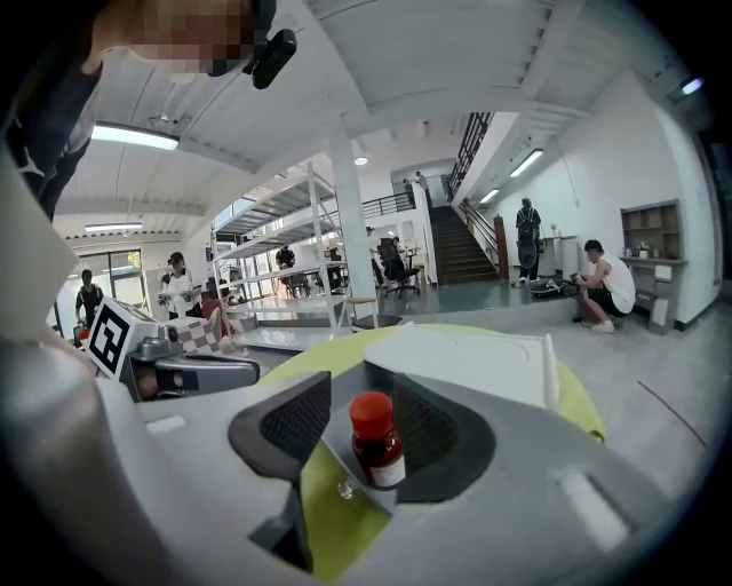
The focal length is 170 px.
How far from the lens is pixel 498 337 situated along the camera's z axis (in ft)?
0.69

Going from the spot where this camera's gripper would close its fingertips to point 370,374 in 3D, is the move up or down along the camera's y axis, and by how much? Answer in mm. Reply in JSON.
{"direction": "down", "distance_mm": 85}

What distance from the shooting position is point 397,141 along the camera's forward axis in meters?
5.63

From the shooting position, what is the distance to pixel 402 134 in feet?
17.93

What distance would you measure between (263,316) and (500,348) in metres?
3.48

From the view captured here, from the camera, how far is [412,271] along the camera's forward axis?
9.866 ft

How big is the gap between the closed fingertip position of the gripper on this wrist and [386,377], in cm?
17.9

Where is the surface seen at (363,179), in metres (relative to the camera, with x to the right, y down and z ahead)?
(-0.011, -4.603, 6.493)

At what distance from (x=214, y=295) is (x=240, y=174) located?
3705 mm

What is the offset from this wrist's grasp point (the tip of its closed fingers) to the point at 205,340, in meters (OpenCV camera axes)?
(-1.061, 0.289, 0.801)

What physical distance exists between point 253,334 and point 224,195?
8.687ft

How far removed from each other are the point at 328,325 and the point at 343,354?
2.05 m

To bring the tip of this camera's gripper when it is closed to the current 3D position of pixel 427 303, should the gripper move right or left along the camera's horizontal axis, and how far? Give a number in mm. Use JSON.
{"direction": "right", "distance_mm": 871}

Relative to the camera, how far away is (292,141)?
6.163 feet

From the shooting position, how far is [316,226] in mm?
1451

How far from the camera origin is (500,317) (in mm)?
1597

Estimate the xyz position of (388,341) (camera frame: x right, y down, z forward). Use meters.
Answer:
(0.041, 0.085, 0.275)

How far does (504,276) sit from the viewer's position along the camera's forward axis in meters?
2.84

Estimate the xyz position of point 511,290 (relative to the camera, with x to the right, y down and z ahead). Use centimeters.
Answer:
(219.0, 0.3, 210.4)

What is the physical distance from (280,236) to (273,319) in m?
1.62

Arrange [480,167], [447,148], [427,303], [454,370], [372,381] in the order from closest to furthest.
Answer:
[454,370], [372,381], [427,303], [480,167], [447,148]

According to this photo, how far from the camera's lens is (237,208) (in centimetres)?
545.6

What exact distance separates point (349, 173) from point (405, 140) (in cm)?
624.2

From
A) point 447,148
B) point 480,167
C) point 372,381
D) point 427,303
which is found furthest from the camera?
point 447,148

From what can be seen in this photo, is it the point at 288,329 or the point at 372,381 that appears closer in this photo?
the point at 372,381

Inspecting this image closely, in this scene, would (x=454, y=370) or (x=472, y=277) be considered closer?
(x=454, y=370)
